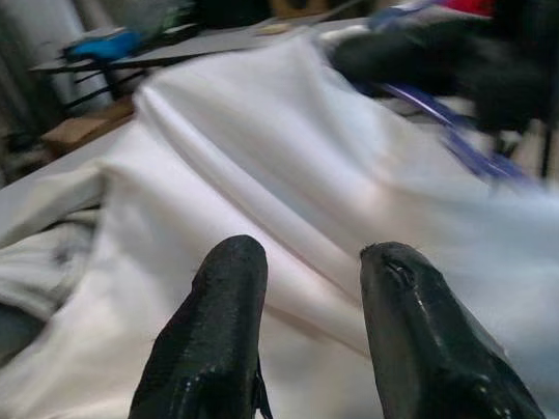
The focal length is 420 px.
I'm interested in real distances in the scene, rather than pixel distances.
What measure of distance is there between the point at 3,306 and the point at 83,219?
9.4 cm

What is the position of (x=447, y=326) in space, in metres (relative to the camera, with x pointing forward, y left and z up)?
(0.064, -0.026, -0.018)

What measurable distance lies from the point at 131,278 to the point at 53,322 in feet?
0.148

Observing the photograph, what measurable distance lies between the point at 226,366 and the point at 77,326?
0.187m

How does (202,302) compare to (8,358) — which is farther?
(8,358)

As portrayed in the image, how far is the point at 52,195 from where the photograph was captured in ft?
1.025

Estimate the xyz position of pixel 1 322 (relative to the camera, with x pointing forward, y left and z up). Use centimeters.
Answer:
(22.8, 15.3, -6.2)

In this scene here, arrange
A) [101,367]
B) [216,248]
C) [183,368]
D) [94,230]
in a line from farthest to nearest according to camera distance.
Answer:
[94,230] > [101,367] > [216,248] > [183,368]

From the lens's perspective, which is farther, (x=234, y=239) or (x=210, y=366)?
(x=234, y=239)

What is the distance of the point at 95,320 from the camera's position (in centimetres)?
21.8

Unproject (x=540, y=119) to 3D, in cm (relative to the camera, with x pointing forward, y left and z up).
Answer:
(17.9, -11.0, 3.8)

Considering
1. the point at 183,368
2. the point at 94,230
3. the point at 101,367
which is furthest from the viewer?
the point at 94,230

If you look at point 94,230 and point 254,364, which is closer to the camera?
point 254,364

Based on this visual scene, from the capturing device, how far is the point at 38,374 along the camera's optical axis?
0.657 ft

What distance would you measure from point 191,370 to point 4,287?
0.221 meters

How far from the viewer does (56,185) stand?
1.030ft

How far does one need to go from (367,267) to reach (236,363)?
0.131 feet

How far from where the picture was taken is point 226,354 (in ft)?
0.201

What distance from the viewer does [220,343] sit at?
63mm

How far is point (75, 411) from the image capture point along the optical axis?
194mm

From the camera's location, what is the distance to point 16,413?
0.194 metres

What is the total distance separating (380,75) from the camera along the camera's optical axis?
0.205 meters
